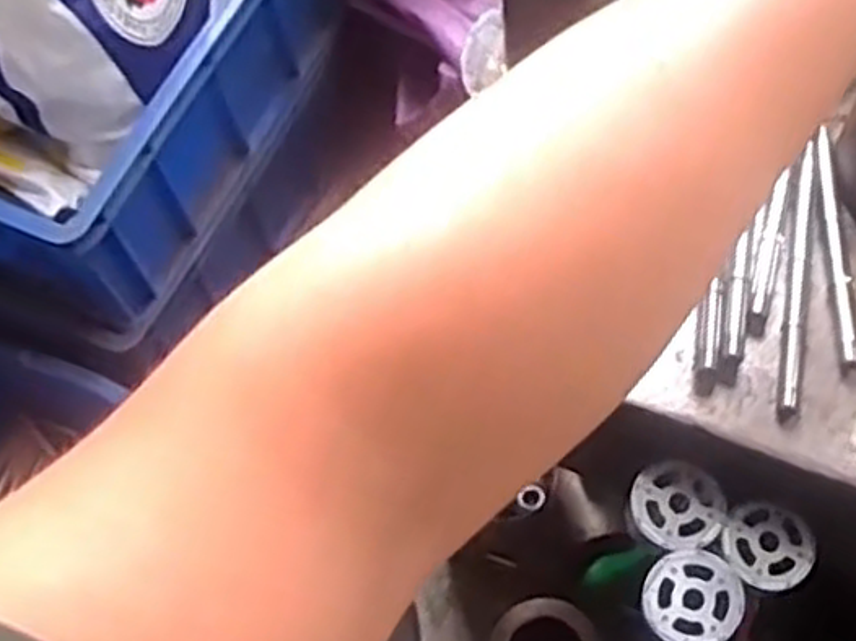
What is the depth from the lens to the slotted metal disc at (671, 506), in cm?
57.4
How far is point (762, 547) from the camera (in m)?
0.570
